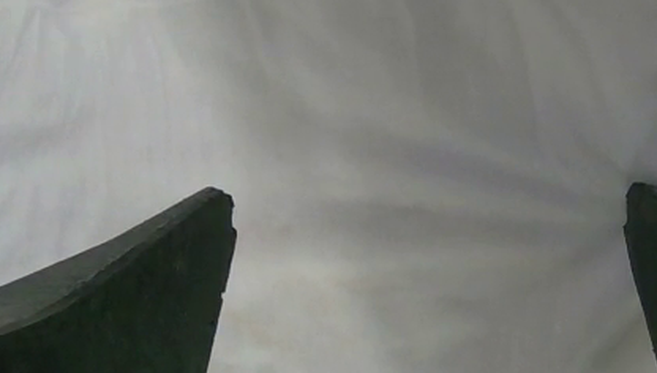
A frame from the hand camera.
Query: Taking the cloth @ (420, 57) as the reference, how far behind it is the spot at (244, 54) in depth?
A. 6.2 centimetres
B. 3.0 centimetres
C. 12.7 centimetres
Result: B. 3.0 centimetres
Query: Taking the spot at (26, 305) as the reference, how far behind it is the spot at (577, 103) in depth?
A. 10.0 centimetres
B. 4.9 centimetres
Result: B. 4.9 centimetres
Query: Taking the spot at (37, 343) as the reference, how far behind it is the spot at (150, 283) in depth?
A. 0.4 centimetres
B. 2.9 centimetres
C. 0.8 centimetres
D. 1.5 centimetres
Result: B. 2.9 centimetres
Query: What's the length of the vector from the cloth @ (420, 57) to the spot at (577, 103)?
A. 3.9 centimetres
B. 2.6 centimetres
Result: A. 3.9 centimetres
